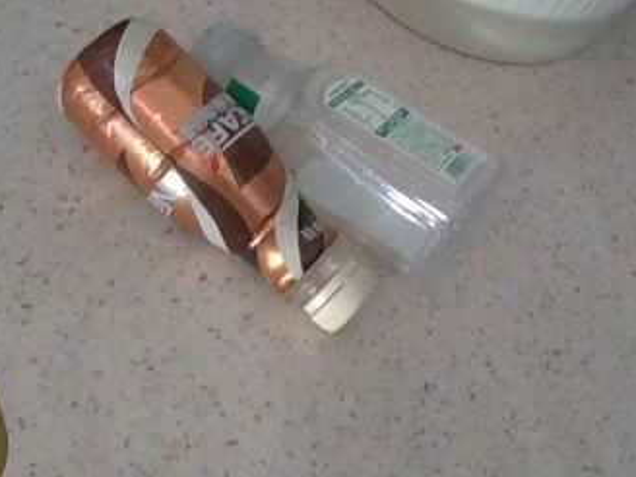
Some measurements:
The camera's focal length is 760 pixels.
Q1. The copper-labelled bottle at (198, 161) is how far from the camera (centimetres)? Answer in a sentence.
A1. Its depth is about 31.9 centimetres.

Q2. how far is the copper-labelled bottle at (198, 161) off the gripper centerline, left or right (centimetres)? Tell me briefly.
A2. 7.2 centimetres left, approximately.

